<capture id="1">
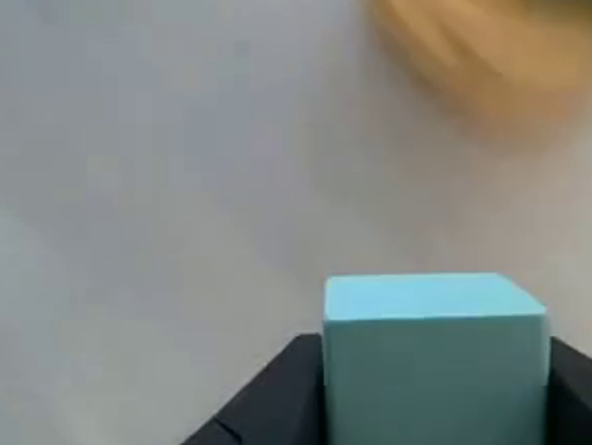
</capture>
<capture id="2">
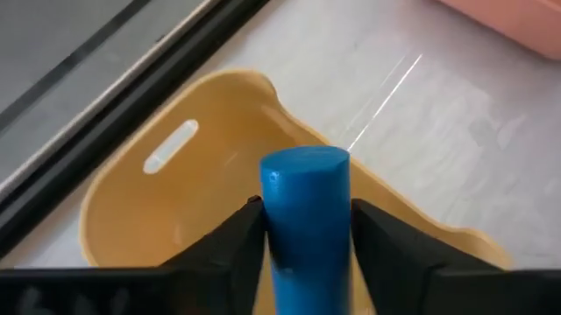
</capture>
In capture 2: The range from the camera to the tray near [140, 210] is 12.8 cm.
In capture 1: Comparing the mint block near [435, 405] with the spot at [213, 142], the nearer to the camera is the mint block near [435, 405].
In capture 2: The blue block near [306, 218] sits 8.4 cm from the camera.
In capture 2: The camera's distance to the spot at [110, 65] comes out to 114.6 cm.
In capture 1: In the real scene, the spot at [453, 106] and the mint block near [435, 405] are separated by 16.6 cm, point to point.
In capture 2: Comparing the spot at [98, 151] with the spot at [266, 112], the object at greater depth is the spot at [98, 151].
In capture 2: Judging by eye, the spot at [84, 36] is 115.6 cm from the camera.
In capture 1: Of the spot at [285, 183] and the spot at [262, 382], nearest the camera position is the spot at [262, 382].
